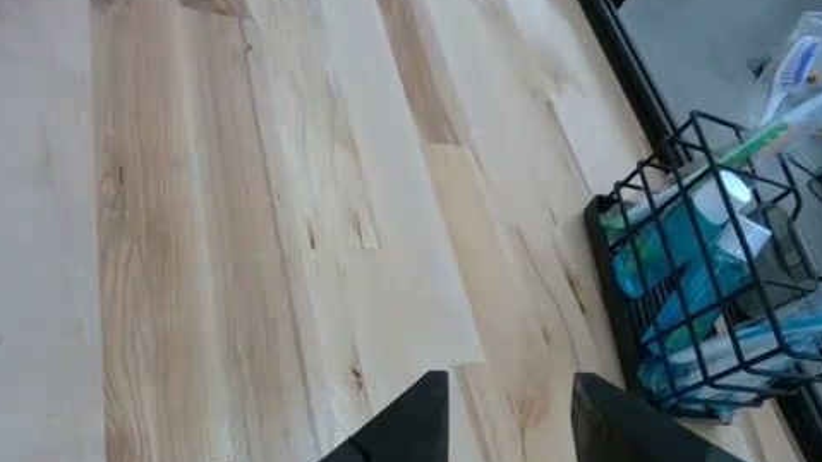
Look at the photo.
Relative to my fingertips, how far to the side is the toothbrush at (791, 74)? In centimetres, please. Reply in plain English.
Centering the tool tip on the toothbrush at (791, 74) calls for a sideways translation of 17.7 cm right.
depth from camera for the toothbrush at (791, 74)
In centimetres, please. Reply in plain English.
Looking through the camera, the toothbrush at (791, 74) is about 31.2 cm away.
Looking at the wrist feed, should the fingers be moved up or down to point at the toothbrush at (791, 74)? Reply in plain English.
In image space, the end effector points at the toothbrush at (791, 74) after moving up.
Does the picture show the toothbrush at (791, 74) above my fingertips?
Yes.
